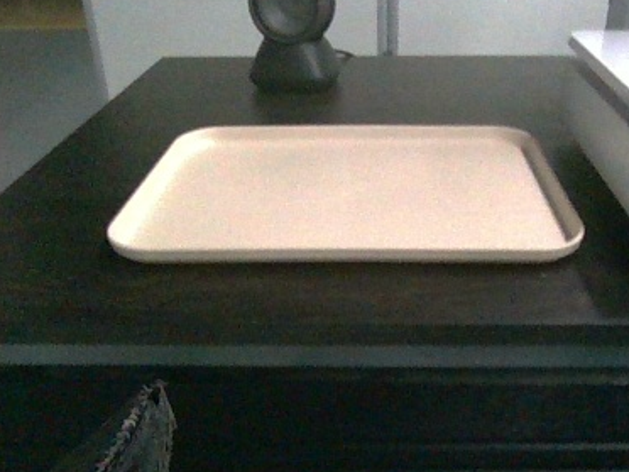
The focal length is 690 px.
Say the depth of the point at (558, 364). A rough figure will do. 0.36 m.
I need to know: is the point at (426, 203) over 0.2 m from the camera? Yes.
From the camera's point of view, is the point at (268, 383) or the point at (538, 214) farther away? The point at (538, 214).
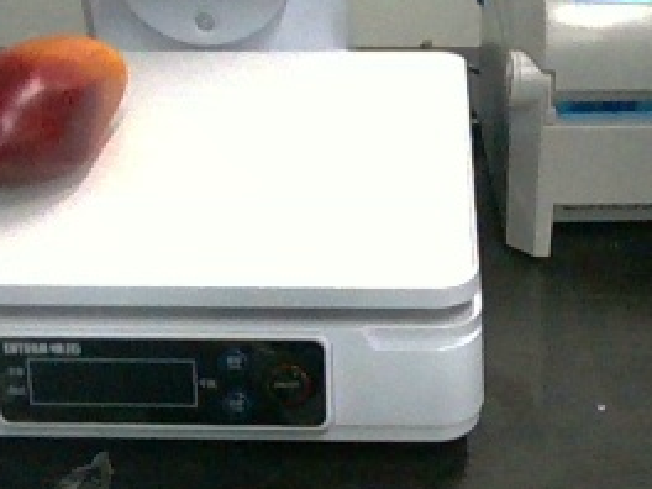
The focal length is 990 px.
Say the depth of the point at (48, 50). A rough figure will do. 0.47 m.
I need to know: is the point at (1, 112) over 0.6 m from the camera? No.
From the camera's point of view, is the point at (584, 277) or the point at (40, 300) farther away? The point at (584, 277).
